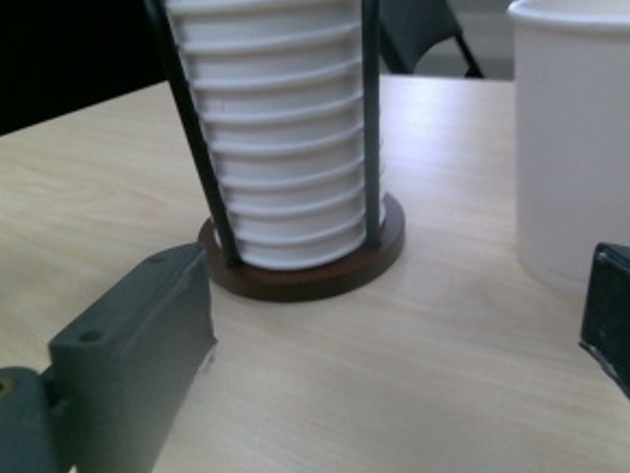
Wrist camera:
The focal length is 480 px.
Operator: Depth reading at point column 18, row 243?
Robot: 29.2 centimeters.
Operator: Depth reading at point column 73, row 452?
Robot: 6.7 centimeters.
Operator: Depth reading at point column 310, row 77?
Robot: 17.1 centimeters.
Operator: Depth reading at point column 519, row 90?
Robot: 17.6 centimeters.
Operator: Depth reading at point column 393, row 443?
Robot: 14.4 centimeters.
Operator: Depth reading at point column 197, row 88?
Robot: 18.2 centimeters.
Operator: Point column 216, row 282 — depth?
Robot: 22.5 centimeters.
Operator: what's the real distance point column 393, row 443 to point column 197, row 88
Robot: 14.3 centimeters.
